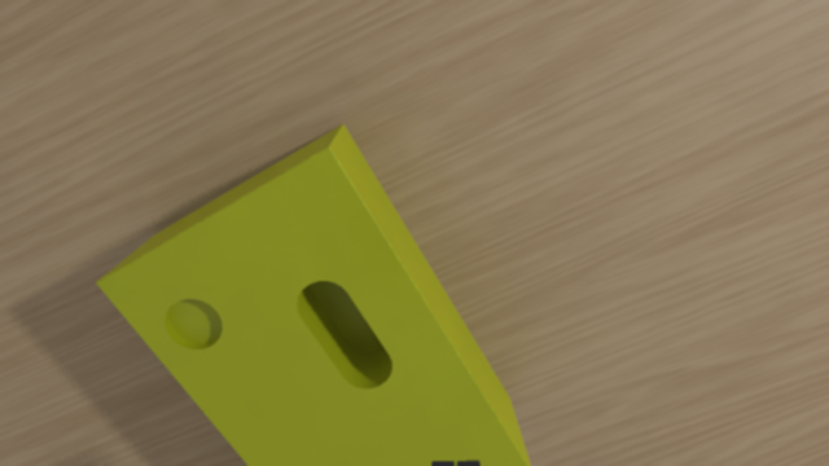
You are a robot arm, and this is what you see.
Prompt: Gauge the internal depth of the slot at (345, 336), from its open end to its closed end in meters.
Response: 0.026 meters

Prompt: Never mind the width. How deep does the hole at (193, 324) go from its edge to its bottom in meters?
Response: 0.005 meters

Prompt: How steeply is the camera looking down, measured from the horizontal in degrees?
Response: 71 deg

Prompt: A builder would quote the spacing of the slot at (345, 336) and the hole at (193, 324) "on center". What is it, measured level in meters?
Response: 0.057 meters

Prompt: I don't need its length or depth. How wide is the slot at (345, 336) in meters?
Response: 0.021 meters

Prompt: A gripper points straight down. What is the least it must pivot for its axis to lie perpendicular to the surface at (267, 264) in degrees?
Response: 0 deg

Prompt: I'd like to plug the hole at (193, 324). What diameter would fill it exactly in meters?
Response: 0.021 meters

